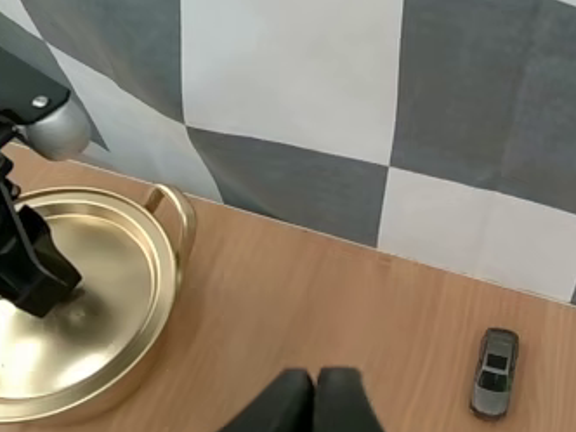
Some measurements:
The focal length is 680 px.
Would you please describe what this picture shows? A wooden surface holds a shiny gold-coloured pot with a black mechanical device over it and a small grey toy car, with a grey and white checked covering behind them and dark gripper fingers at the bottom edge.
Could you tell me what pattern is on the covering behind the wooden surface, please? Grey and white checks
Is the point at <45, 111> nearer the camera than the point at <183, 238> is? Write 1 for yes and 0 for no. 1
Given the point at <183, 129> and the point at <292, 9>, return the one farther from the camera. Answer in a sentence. The point at <183, 129> is farther.
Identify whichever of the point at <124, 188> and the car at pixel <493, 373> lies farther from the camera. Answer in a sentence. It's the point at <124, 188>.
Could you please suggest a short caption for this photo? Robot workspace with pot and toy car
